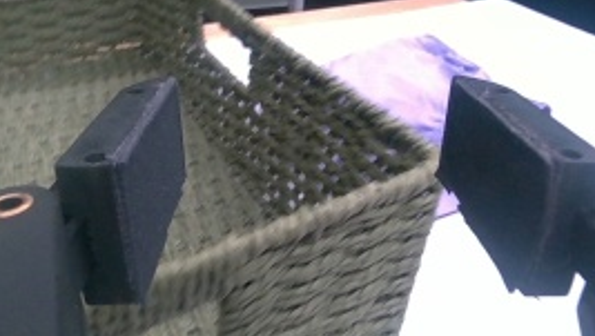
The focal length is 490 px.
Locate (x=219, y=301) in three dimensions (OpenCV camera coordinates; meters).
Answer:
(-0.022, 0.038, 0.138)

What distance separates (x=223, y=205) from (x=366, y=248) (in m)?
0.159

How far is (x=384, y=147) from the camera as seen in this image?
18.4 centimetres

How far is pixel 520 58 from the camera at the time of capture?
55.3 centimetres

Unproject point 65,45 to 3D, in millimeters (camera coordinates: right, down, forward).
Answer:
(-210, -111, 428)

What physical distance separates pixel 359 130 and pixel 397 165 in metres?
0.024

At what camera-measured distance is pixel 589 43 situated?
2.014ft

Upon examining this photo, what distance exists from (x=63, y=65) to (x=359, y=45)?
308mm

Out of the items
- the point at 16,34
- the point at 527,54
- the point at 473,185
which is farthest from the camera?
the point at 527,54

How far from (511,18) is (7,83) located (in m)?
0.619

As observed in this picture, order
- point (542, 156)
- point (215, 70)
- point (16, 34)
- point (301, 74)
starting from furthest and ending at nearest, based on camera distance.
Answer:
point (16, 34) → point (215, 70) → point (301, 74) → point (542, 156)

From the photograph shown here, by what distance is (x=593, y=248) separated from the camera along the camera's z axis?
0.251 feet

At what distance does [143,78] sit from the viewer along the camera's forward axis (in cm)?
43.1

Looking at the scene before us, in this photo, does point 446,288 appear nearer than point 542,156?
No

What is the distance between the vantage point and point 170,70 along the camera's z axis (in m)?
0.414

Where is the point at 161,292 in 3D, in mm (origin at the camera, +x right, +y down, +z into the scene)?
(-32, 30, 116)

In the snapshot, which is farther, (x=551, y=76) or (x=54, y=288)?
(x=551, y=76)

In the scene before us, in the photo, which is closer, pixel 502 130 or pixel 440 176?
pixel 502 130

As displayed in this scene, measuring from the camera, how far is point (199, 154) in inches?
13.56

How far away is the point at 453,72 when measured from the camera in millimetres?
462

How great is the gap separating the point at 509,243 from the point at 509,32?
0.616 meters

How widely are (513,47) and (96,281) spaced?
0.600 meters

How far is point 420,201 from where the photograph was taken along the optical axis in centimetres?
16.3
